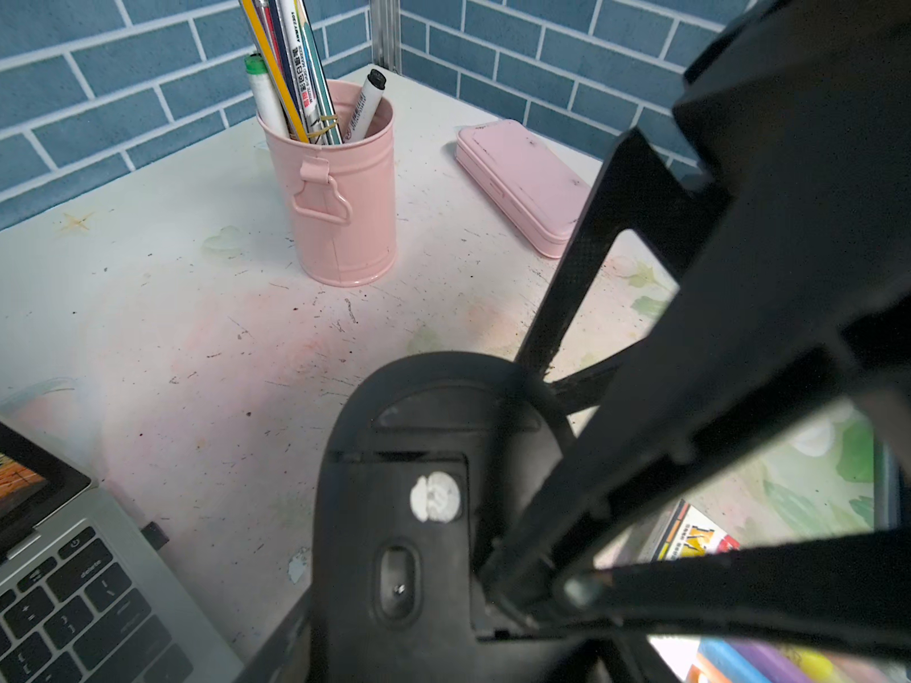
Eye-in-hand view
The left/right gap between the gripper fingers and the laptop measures 207 millimeters left.
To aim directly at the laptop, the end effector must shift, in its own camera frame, down.
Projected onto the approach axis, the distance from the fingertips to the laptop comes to 63 millimeters.
